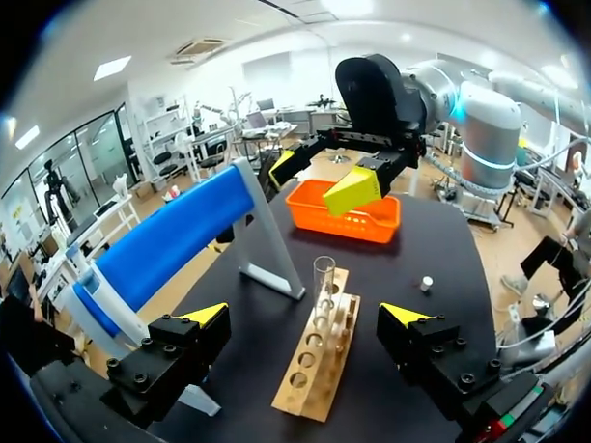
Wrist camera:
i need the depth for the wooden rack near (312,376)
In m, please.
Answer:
0.193 m
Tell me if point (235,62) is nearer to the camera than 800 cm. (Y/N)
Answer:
Y
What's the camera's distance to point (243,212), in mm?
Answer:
276 mm
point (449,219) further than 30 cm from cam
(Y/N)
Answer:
Y
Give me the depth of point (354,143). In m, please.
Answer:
0.208 m
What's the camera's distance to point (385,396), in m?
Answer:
0.204 m
